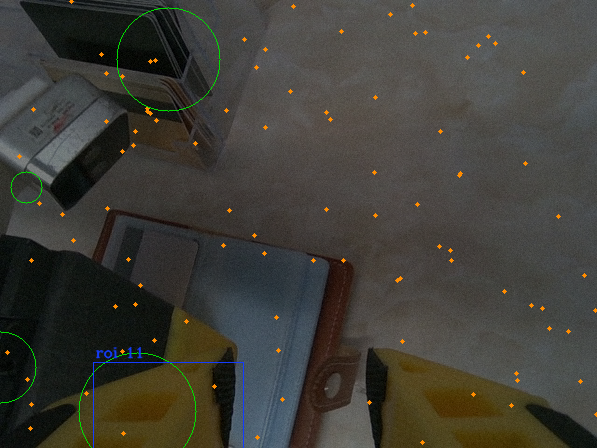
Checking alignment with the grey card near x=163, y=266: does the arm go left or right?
Left.
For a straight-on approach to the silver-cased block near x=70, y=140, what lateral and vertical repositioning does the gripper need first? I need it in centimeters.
7.9 centimetres to the left, 4.5 centimetres up.
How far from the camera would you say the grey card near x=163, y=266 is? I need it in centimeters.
20.8 centimetres.
